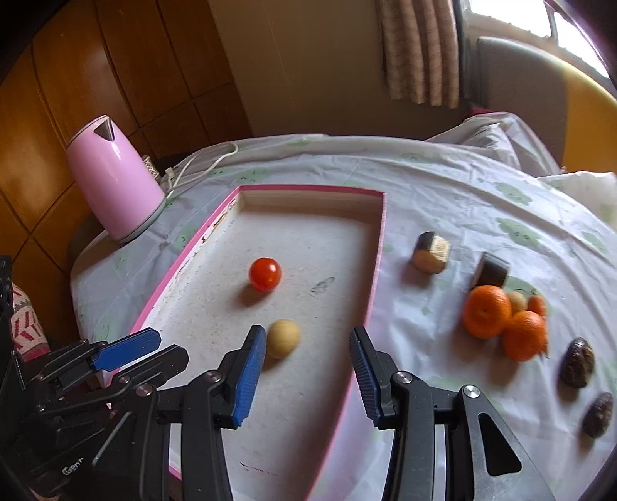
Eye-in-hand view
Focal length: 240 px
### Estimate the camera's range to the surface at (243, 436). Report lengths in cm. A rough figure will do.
roughly 13 cm

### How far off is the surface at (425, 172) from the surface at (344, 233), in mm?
roughly 173 mm

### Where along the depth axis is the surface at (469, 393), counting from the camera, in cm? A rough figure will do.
roughly 6 cm

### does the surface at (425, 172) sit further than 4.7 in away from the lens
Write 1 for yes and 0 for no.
1

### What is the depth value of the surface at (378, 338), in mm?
roughly 166 mm

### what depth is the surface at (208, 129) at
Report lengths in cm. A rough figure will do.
roughly 122 cm

